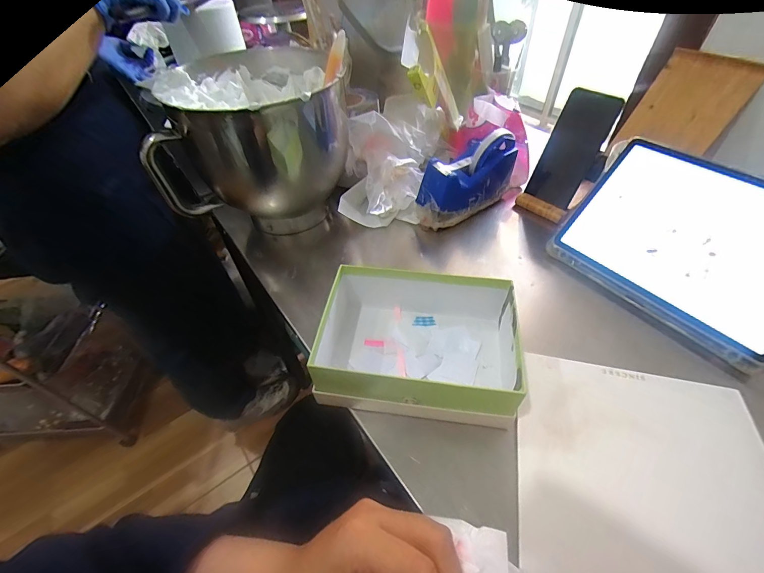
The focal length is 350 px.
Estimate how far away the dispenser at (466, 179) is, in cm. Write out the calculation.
Edge pixels: (415, 202), (517, 155)
Real size across the view: about 17.2 cm
Size in pixels = sqrt((517 - 415)^2 + (202 - 155)^2) = 112 px
Depth = focal length * real size / size in pixels = 350 * 17.2 / 112 = 53.8 cm
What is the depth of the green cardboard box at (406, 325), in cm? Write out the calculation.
Edge pixels: (308, 357), (524, 357)
Real size across the view: about 23.0 cm
Size in pixels = 524 - 308 = 216 px
Depth = focal length * real size / size in pixels = 350 * 23.0 / 216 = 37.3 cm
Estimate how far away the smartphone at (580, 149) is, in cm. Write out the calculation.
Edge pixels: (601, 92), (546, 203)
Real size across the view: about 18.5 cm
Size in pixels = sqrt((601 - 546)^2 + (203 - 92)^2) = 124 px
Depth = focal length * real size / size in pixels = 350 * 18.5 / 124 = 52.2 cm
